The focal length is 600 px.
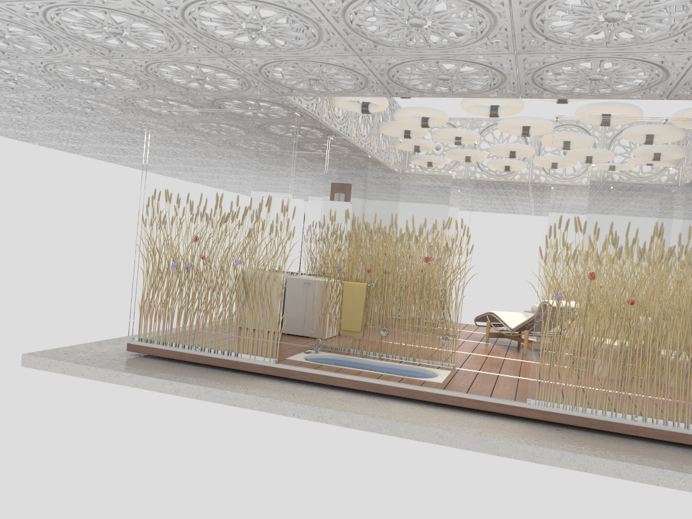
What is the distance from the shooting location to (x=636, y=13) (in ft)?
11.6

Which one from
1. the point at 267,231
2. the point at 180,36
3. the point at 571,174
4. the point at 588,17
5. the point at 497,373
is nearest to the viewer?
the point at 588,17

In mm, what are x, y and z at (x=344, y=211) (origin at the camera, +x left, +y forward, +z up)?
(12, 7265, 586)

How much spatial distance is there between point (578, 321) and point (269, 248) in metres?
3.05

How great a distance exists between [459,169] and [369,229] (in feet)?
4.09

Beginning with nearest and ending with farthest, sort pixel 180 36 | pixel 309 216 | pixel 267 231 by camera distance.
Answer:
pixel 180 36
pixel 267 231
pixel 309 216

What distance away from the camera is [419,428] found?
502 cm

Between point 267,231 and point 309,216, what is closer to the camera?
point 267,231

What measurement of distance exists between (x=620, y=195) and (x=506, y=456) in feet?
7.95

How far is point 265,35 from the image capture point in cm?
450

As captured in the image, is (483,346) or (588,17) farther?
(483,346)

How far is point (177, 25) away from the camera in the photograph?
446 centimetres

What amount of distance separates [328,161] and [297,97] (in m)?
0.93

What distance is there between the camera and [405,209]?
23.1 feet

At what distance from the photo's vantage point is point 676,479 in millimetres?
4431

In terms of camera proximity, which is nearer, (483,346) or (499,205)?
(483,346)

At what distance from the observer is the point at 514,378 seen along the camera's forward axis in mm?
6574

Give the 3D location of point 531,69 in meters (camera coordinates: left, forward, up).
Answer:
(-1.47, 4.75, 1.50)

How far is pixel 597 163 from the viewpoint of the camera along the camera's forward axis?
207 inches

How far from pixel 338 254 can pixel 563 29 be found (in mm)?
3995

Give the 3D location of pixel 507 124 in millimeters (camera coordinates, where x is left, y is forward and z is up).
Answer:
(-2064, 7644, 1720)

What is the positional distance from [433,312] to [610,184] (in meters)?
2.49

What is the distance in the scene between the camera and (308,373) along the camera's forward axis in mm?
6071
